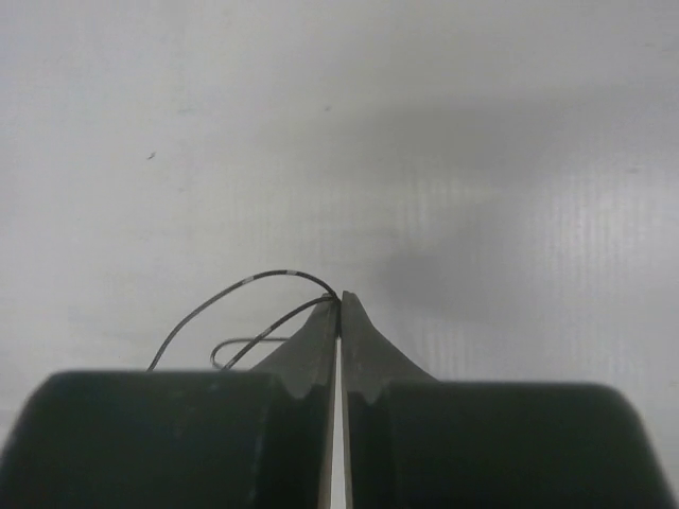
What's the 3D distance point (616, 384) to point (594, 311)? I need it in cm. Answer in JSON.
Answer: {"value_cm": 3.5}
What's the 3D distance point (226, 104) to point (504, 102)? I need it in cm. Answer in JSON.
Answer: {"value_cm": 14.9}
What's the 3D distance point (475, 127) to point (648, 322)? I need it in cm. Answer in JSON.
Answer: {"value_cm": 11.5}
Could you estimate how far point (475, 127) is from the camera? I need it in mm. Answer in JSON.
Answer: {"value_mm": 192}
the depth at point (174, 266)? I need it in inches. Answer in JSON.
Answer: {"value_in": 10.1}
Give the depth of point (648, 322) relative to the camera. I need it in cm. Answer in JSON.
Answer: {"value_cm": 17.6}
